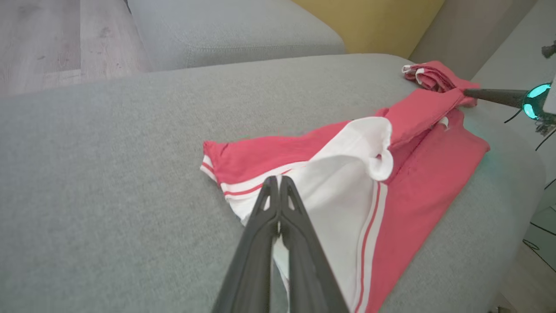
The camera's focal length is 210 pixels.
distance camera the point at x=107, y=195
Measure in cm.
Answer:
17.2 centimeters
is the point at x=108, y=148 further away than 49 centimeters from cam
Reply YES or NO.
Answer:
NO
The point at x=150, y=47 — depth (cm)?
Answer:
63.4 centimeters
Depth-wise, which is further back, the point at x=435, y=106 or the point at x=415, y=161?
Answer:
the point at x=435, y=106
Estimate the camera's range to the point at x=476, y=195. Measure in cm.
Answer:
27.9 centimeters
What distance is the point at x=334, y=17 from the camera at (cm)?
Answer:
74.8 centimeters
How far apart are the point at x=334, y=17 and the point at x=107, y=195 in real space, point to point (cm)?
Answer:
87.2 centimeters
